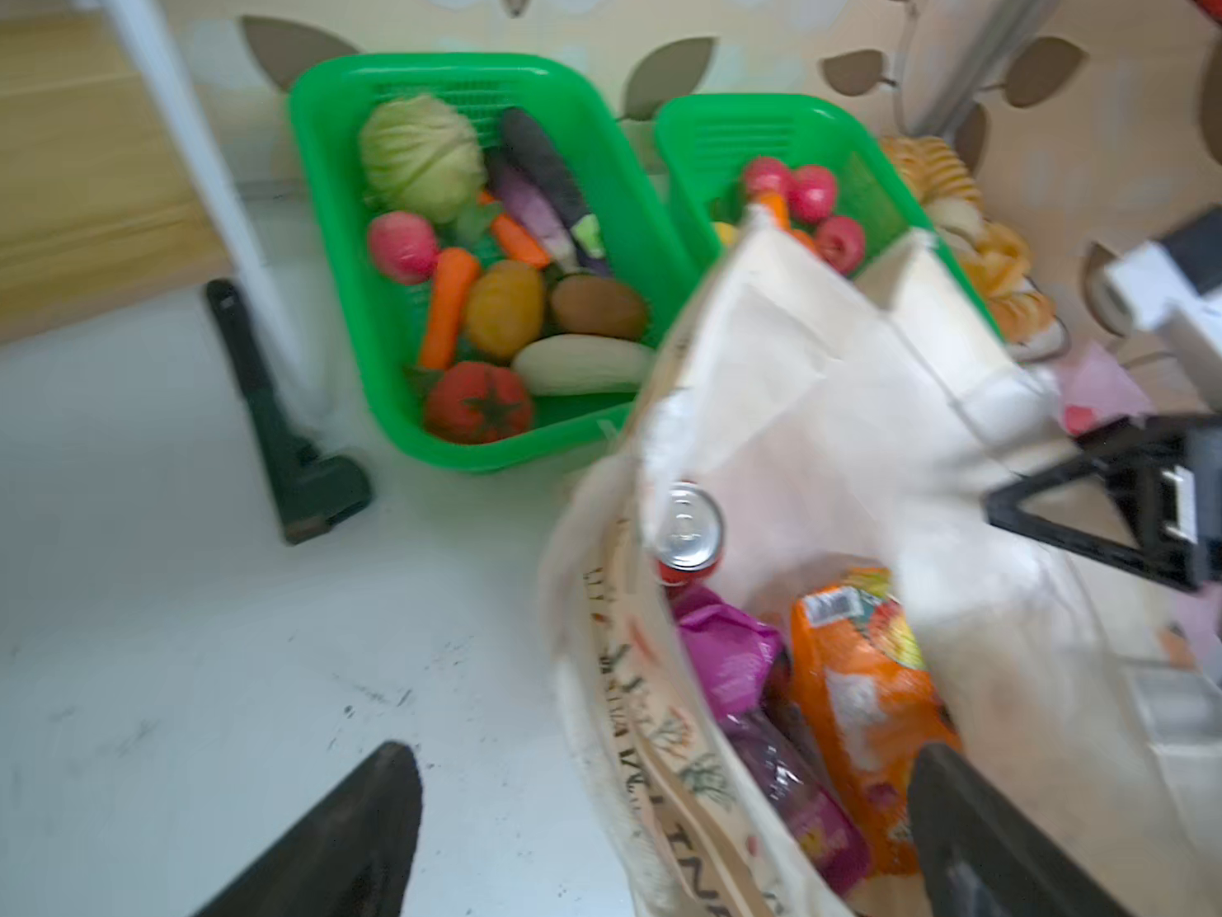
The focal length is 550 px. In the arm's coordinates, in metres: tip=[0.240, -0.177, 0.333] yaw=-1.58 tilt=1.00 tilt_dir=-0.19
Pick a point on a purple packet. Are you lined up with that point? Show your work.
Purple packet: at (825, 834)
Spot straight below the gripper: (527, 789)
Gap right in the image ~ 0.140 m
Gap up in the image ~ -0.021 m
Image right, in the arm's axes = (cos(yaw), sin(yaw)) = (cos(-1.58), sin(-1.58)) = (-0.009, -1.000)
Image up, in the arm's axes = (-sin(yaw), cos(yaw)) = (1.000, -0.009)
Move = gap right * image right + gap up * image up = 0.140 * (-0.009, -1.000) + (-0.021) * (1.000, -0.009) = (-0.022, -0.140) m
New position = tip + move = (0.240, -0.177) + (-0.022, -0.140) = (0.218, -0.317) m
Length of the move = sqrt((-0.022)**2 + (-0.140)**2) = 0.142 m
Lined up (within 0.02 m)? 0.142 >= 0.02, so no
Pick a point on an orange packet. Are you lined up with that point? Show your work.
Orange packet: at (863, 693)
Spot straight below the gripper: (527, 789)
Gap right in the image ~ 0.182 m
Gap up in the image ~ 0.045 m
Image right, in the arm's axes = (cos(yaw), sin(yaw)) = (cos(-1.58), sin(-1.58)) = (-0.009, -1.000)
Image up, in the arm's axes = (-sin(yaw), cos(yaw)) = (1.000, -0.009)
Move = gap right * image right + gap up * image up = 0.182 * (-0.009, -1.000) + 0.045 * (1.000, -0.009) = (0.043, -0.182) m
New position = tip + move = (0.240, -0.177) + (0.043, -0.182) = (0.283, -0.359) m
Length of the move = sqrt(0.043**2 + (-0.182)**2) = 0.187 m
Lined up (within 0.02 m)? 0.187 >= 0.02, so no
